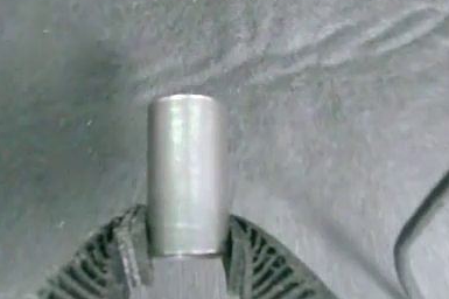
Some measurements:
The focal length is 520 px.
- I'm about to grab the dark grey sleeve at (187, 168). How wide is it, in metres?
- Approx. 0.019 metres
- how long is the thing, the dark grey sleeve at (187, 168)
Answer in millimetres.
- Approx. 39 millimetres
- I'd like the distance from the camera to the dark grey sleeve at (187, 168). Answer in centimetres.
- Approx. 12.5 centimetres
